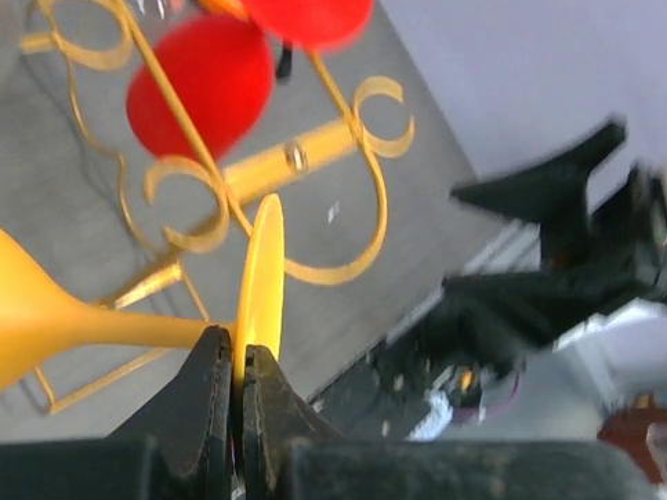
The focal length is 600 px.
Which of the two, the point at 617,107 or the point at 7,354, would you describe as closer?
the point at 7,354

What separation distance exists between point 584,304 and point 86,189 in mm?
420

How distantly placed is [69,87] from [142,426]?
0.554 m

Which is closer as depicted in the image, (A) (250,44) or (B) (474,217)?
(A) (250,44)

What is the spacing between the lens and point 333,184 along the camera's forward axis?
28.65 inches

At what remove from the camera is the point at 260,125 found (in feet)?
2.244

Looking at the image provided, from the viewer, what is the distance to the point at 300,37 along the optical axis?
26.3cm

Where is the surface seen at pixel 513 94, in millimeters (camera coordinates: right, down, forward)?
(241, -211, 863)

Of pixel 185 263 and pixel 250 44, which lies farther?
pixel 185 263

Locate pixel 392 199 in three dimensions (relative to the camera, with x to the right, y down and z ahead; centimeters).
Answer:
(7.2, -6.4, 78.3)

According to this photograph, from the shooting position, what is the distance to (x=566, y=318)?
406 mm

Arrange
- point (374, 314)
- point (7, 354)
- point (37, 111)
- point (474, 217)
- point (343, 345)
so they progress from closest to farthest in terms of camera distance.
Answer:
1. point (7, 354)
2. point (37, 111)
3. point (343, 345)
4. point (374, 314)
5. point (474, 217)

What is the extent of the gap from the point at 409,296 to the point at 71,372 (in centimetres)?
41.7

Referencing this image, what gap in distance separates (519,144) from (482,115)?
67 millimetres

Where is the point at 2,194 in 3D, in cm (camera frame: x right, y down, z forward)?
(-28.7, -4.9, 48.5)

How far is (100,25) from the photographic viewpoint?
1.948 ft

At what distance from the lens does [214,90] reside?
34.6cm

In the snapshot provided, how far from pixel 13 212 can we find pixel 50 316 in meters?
0.398

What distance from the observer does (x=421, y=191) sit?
0.823 m

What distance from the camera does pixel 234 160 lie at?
2.125 feet

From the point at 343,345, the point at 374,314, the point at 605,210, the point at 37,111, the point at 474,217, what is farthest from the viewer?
the point at 474,217

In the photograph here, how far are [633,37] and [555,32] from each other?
0.286ft

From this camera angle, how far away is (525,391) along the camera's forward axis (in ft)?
2.714
